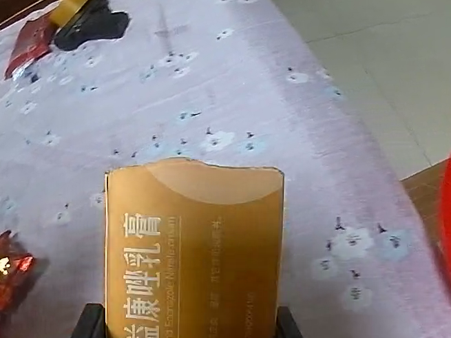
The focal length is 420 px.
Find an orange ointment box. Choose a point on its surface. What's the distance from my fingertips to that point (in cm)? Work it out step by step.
Where the fingertips would meet: at (187, 321), depth ≈ 12.9 cm
Orange ointment box: at (195, 322), depth ≈ 10.2 cm
Ahead = object depth − fingertip depth = 10.2 − 12.9 = -2.7 cm
Right of the fingertips ≈ 0.2 cm
Down from the fingertips ≈ -0.7 cm
Straight-line distance = √(ahead² + right² + down²) = √((-2.7)² + 0.2² + (-0.7)²) = 2.8 cm
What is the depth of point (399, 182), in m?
0.272
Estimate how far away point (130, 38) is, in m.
0.527
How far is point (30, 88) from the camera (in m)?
0.542
